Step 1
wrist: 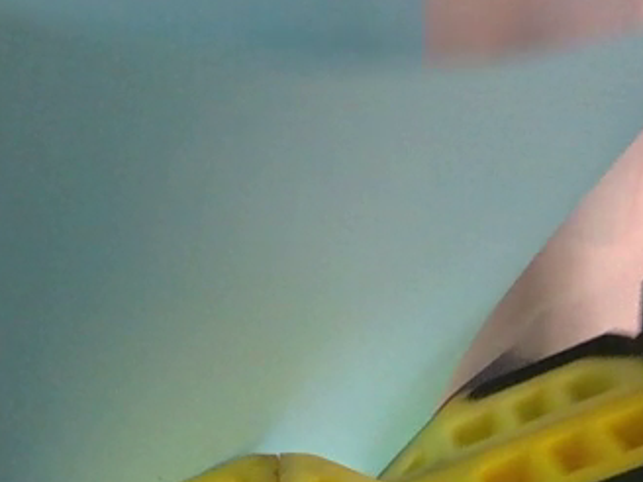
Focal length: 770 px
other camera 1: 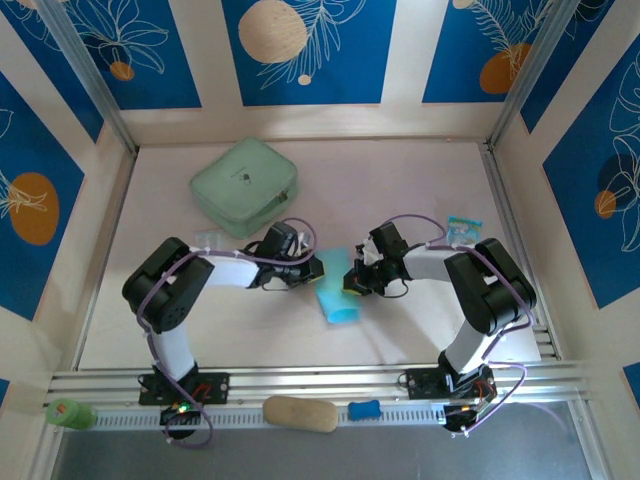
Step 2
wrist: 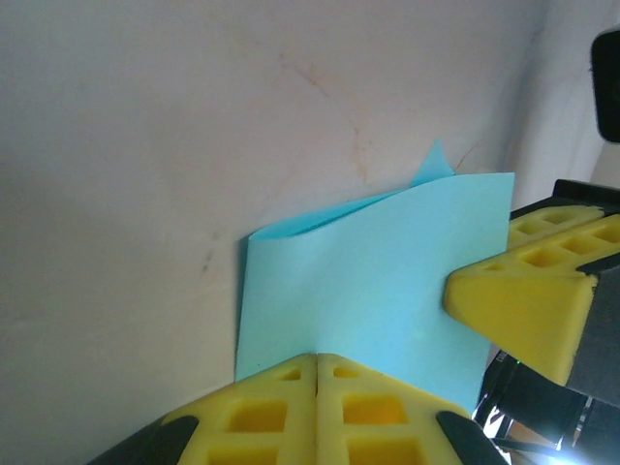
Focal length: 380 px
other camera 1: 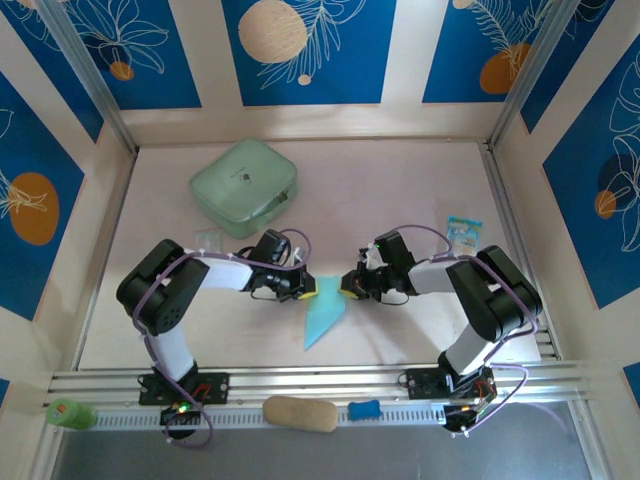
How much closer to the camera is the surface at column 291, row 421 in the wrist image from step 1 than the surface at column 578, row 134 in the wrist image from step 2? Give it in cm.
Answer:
18.1 centimeters
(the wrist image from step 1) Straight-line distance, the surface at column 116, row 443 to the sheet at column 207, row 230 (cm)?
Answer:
~2.7 centimeters
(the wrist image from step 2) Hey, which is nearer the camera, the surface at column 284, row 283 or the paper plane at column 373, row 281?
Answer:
The surface at column 284, row 283
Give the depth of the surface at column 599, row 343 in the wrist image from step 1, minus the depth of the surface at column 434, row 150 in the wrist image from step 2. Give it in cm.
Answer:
6.3 centimeters
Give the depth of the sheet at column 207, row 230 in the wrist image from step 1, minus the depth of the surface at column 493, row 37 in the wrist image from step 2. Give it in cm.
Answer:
-2.0 centimeters
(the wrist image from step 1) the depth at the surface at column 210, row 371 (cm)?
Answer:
~9.8 centimeters
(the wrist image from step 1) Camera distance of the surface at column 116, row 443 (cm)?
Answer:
~9.0 centimeters
